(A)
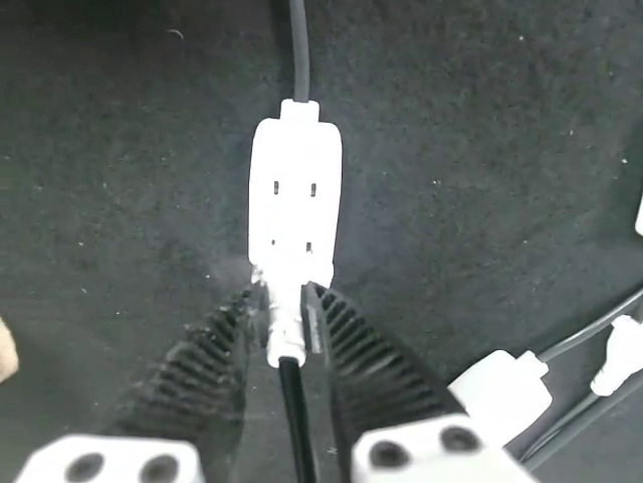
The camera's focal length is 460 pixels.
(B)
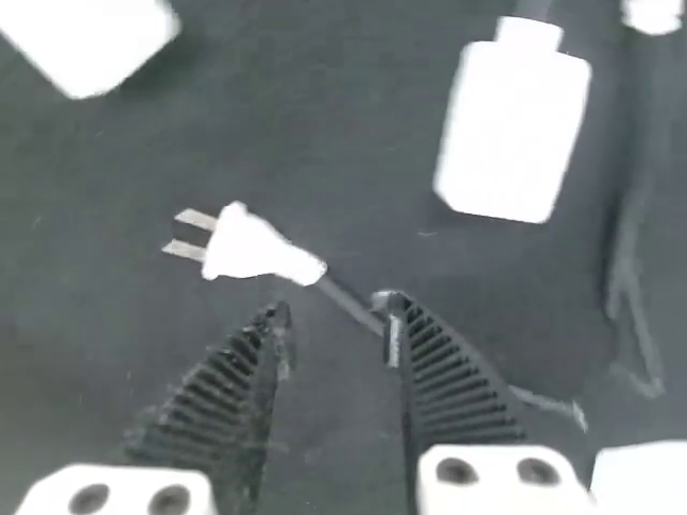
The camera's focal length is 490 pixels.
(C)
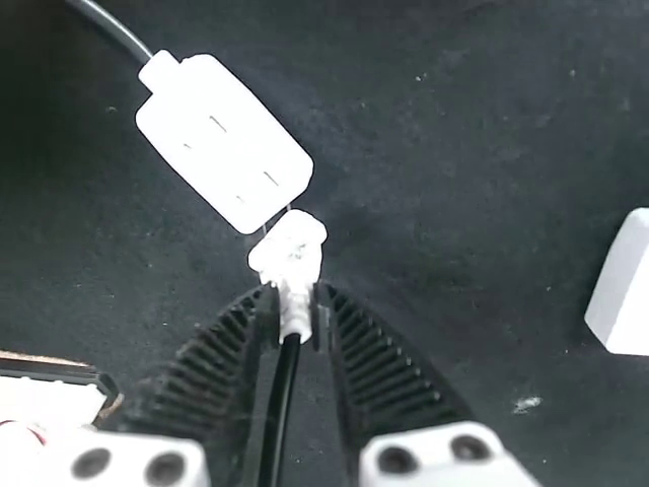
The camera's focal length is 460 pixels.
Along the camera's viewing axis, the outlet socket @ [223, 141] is 13.4 centimeters out.
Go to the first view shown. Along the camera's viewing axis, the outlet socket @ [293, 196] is 14.5 centimeters out.
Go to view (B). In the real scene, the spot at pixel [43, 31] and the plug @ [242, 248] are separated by 8.5 centimeters, point to point.
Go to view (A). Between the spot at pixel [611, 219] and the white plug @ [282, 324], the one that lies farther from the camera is the spot at pixel [611, 219].
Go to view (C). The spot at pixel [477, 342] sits 18.3 centimeters from the camera.
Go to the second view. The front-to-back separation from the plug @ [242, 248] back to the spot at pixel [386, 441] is 4.6 centimeters.
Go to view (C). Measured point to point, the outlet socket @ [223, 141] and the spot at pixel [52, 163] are 6.8 centimeters apart.
